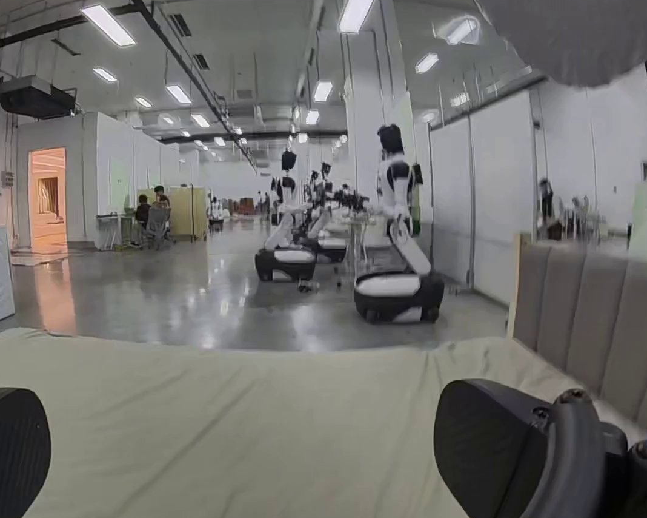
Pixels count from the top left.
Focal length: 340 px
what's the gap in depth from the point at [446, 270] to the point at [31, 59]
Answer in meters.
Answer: Relative to the point at [446, 270], the point at [31, 59] is further back by 0.92 metres.
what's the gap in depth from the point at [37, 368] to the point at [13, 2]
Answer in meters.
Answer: Relative to the point at [37, 368], the point at [13, 2] is further back by 2.57 metres.
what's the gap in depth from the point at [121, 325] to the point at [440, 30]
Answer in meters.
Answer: Relative to the point at [121, 325], the point at [440, 30] is further back by 4.35 metres.
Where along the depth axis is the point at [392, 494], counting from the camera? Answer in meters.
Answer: The distance between the lens and the point at [392, 494] is 0.52 metres.
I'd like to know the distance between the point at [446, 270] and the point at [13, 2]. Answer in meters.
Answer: The point at [13, 2] lies at a distance from the point at [446, 270] of about 8.82 metres.
